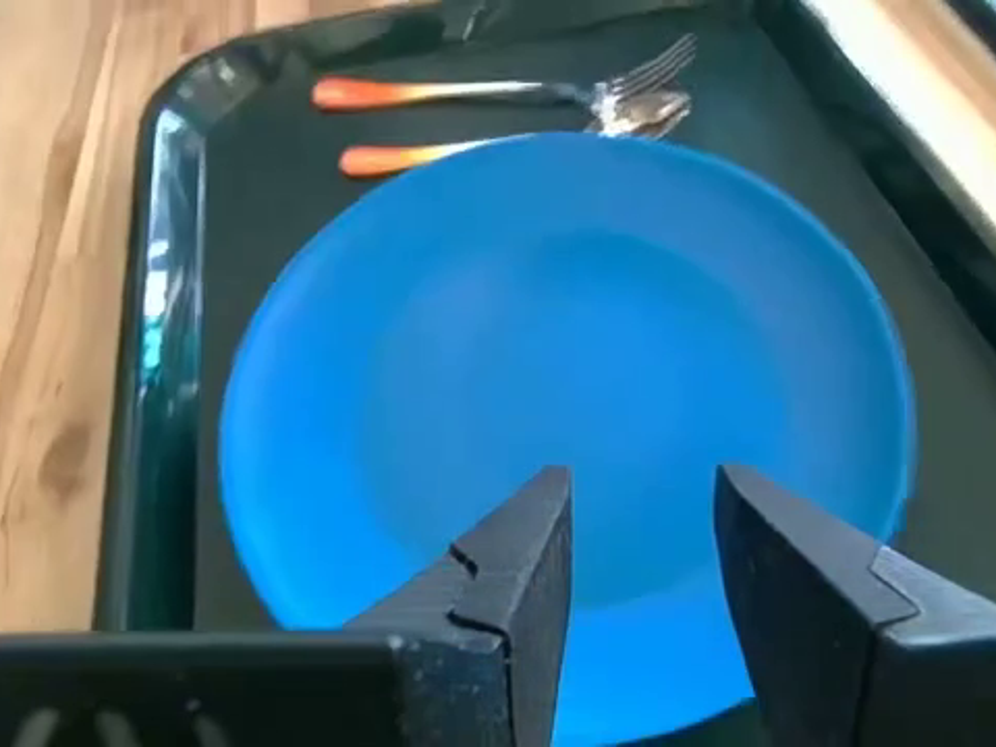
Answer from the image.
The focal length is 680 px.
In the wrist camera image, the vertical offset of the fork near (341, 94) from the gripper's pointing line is 7.1 centimetres up.
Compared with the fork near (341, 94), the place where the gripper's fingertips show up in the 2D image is lower.
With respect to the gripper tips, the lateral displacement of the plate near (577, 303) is 1.5 centimetres left.
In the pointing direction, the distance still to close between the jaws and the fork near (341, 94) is 30.0 centimetres.
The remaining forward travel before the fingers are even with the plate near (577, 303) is 18.0 centimetres.
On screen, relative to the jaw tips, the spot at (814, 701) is lower.
